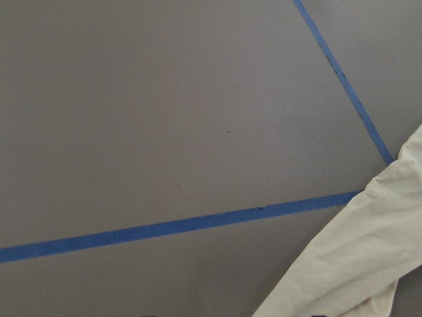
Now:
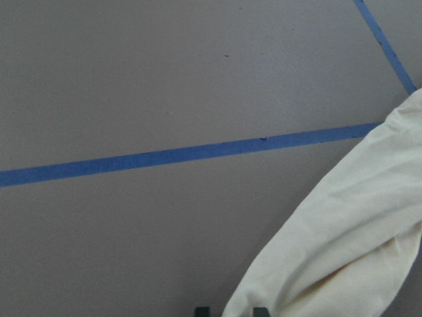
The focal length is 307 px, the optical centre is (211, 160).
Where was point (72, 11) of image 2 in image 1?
[95, 93]
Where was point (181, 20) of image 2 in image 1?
[189, 99]
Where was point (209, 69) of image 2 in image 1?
[213, 144]
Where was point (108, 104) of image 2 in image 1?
[128, 178]
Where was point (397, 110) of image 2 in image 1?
[375, 179]
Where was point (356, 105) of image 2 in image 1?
[340, 175]
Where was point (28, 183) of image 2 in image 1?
[61, 253]
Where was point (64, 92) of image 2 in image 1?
[90, 168]
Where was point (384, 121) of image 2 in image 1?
[364, 190]
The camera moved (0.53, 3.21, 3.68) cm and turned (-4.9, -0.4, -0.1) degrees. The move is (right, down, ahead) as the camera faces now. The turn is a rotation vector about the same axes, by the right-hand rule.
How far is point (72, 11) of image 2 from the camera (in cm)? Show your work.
Match in image 1: (95, 93)
Lens distortion: small
Corrected for the turn = (95, 93) rotated by (4.9, 0.4, 0.1) degrees = (95, 65)
Parallax in y = 65 - 11 = 54 px
Pixels from centre = 65 - 160 = -95 px
Depth = (focal length · move down - pixels from centre · move ahead) / parallax = (307 · 3.21 - (-95) · 3.68) / 54 = (985.47 - (-349.6)) / 54 = 1335.07 / 54 = 24.7 cm
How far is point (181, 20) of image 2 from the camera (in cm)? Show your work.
Match in image 1: (189, 99)
Lens distortion: small
Corrected for the turn = (189, 99) rotated by (4.9, 0.4, 0.1) degrees = (191, 71)
Parallax in y = 71 - 20 = 51 px
Pixels from centre = 71 - 160 = -89 px
Depth = (focal length · move down - pixels from centre · move ahead) / parallax = (307 · 3.21 - (-89) · 3.68) / 51 = (985.47 - (-327.52)) / 51 = 1312.99 / 51 = 25.7 cm
